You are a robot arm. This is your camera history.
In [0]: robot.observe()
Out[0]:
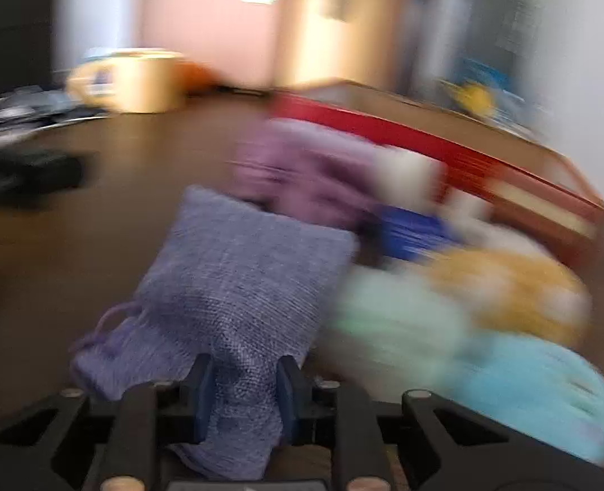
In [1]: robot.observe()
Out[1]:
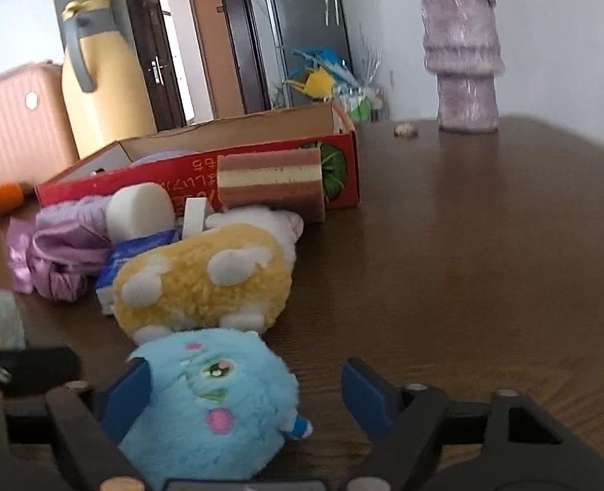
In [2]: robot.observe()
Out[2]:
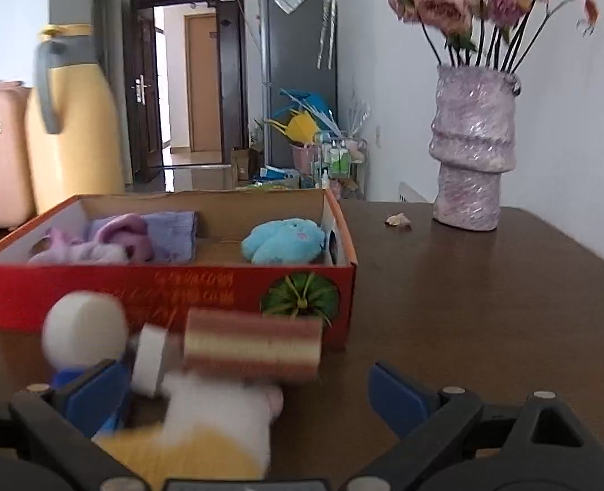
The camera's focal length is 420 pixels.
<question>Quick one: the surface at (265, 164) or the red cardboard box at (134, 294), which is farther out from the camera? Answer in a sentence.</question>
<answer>Of the red cardboard box at (134, 294) and the surface at (265, 164), the more remote from the camera is the surface at (265, 164).</answer>
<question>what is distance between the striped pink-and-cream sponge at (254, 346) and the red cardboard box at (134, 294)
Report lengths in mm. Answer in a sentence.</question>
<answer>The distance separating the striped pink-and-cream sponge at (254, 346) and the red cardboard box at (134, 294) is roughly 136 millimetres.</answer>
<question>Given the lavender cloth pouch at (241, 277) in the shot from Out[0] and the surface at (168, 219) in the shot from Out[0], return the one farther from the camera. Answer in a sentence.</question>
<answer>Of the two, the lavender cloth pouch at (241, 277) in the shot from Out[0] and the surface at (168, 219) in the shot from Out[0], the farther is the surface at (168, 219) in the shot from Out[0].</answer>
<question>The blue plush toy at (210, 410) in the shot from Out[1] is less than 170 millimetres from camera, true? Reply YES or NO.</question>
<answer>YES</answer>
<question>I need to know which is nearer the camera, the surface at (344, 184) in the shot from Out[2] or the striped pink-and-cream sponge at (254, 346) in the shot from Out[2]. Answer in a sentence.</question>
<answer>In the comparison between the surface at (344, 184) in the shot from Out[2] and the striped pink-and-cream sponge at (254, 346) in the shot from Out[2], the closer to the camera is the striped pink-and-cream sponge at (254, 346) in the shot from Out[2].</answer>
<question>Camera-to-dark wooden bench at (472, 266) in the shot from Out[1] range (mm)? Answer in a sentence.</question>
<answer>From the lens, the dark wooden bench at (472, 266) in the shot from Out[1] is about 273 millimetres away.</answer>
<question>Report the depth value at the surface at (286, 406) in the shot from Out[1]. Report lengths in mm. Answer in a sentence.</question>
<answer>The range from the camera to the surface at (286, 406) in the shot from Out[1] is 143 millimetres.</answer>
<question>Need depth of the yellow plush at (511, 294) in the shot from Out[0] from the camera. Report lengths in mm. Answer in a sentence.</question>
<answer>The estimated depth of the yellow plush at (511, 294) in the shot from Out[0] from the camera is 201 millimetres.</answer>
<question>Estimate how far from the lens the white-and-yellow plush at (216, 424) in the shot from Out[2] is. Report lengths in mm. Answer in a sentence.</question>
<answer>The white-and-yellow plush at (216, 424) in the shot from Out[2] lies at roughly 178 millimetres from the camera.</answer>
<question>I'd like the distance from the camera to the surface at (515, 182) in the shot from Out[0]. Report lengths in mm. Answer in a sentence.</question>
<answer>The distance from the camera to the surface at (515, 182) in the shot from Out[0] comes out to 269 millimetres.</answer>
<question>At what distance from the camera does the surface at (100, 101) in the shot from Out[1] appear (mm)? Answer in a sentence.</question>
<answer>Seen from the camera, the surface at (100, 101) in the shot from Out[1] lies at a depth of 567 millimetres.</answer>
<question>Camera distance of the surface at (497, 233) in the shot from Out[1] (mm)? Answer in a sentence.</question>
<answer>The surface at (497, 233) in the shot from Out[1] is at a depth of 311 millimetres.</answer>
